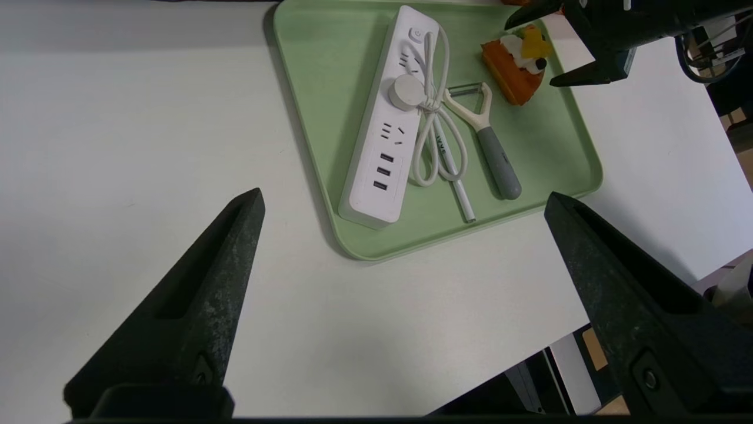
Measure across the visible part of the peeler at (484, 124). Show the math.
True span ≈ 12.5 cm
Edge pixels: (461, 85), (518, 178)
Apparent span = √((518 - 461)² + (178 - 85)²) = 109 px
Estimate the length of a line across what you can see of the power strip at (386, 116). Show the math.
True span ≈ 5.2 cm
Edge pixels: (365, 110), (418, 125)
Apparent span = √((418 - 365)² + (125 - 110)²) = 55 px
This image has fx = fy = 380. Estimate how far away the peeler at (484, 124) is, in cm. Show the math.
Distance from the camera = focal length · true span / apparent span = 380 · 12.5 / 109 = 43.6 cm
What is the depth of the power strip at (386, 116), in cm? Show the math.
Distance from the camera = focal length · true span / apparent span = 380 · 5.2 / 55 = 35.9 cm
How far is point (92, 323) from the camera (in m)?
0.254
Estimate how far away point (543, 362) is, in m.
0.518
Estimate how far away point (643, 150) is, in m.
0.560
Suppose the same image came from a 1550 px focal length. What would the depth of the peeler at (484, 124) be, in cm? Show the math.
Distance from the camera = focal length · true span / apparent span = 1550 · 12.5 / 109 = 177.8 cm
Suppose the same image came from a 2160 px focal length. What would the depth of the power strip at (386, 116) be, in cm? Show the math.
Distance from the camera = focal length · true span / apparent span = 2160 · 5.2 / 55 = 204.2 cm
